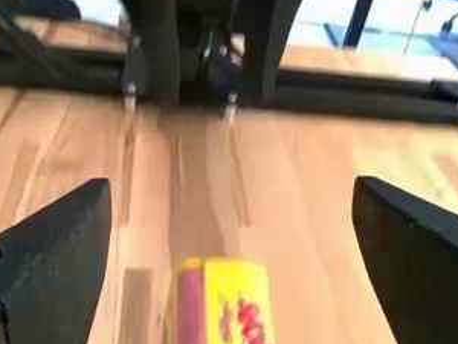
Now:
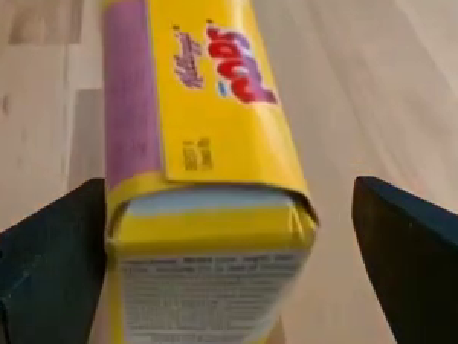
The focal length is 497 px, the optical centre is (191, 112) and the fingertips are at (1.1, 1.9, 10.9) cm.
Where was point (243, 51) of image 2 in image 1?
[256, 317]
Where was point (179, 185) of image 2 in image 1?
out of view
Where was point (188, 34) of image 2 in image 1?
[227, 301]
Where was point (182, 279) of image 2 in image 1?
out of view
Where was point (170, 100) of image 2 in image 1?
out of view
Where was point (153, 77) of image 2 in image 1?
[205, 333]
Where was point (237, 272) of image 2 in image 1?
out of view
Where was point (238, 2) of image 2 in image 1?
[259, 274]
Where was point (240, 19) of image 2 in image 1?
[258, 288]
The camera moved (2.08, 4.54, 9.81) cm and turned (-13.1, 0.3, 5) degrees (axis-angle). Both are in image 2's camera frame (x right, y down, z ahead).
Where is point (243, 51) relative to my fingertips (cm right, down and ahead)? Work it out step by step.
In image 1: (256, 317)
Lens distortion: small
With the camera's turn undone = (256, 317) rotated by (13.1, -0.3, -5) degrees = (261, 188)
Disparity in y = 188 - 51 = 137 px
Pixels from centre = 188 - 112 = 76 px
Depth = (focal length · move down - pixels from centre · move ahead) / disparity = (497 · 4.54 - 76 · 9.81) / 137 = (2256.38 - 745.56) / 137 = 1510.82 / 137 = 11.0 cm
Right of the camera = (x - centre x) · depth / focal length = (243 - 191) · 11.0 / 497 = 1.2 cm
Down from the camera = (y - centre y) · depth / focal length = (51 - 112) · 11.0 / 497 = -1.4 cm
Offset = (right, down, depth) - fingertips = (1.2, -1.4, 11.0) - (1.1, 1.9, 10.9) = (0.1, -3.3, 0.1) cm
Between the fingers? no
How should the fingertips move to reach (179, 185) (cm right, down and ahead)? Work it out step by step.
In image 1: out of view, so can't triangulate
Depth ≈ 8.5 cm
Right of the camera = (x - centre x) · depth / focal length = (179 - 191) · 8.5 / 497 = -0.2 cm
Down from the camera = (y - centre y) · depth / focal length = (185 - 112) · 8.5 / 497 = 1.2 cm
Offset = (right, down, depth) - fingertips = (-0.2, 1.2, 8.5) - (1.1, 1.9, 10.9) = (-1.3, -0.7, -2.4) cm
Between the fingers? maybe
